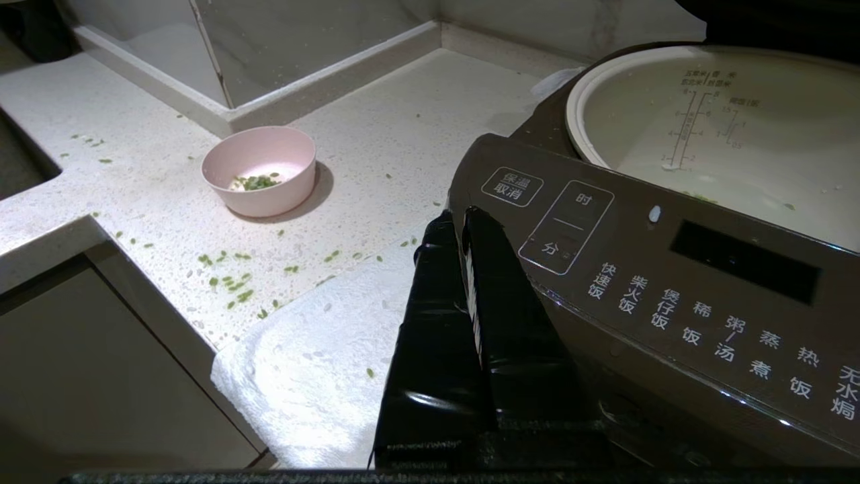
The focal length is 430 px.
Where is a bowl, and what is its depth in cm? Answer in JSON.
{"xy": [261, 169], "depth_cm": 50.4}
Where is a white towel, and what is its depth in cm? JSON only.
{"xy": [316, 364], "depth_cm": 33.0}
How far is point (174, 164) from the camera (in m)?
0.524
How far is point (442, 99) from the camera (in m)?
0.623
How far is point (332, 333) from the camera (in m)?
0.349
